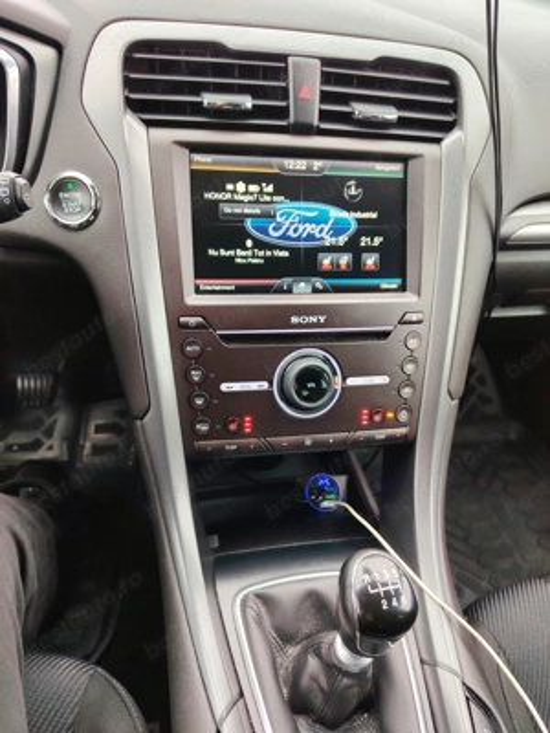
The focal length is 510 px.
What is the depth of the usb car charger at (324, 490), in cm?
48.5
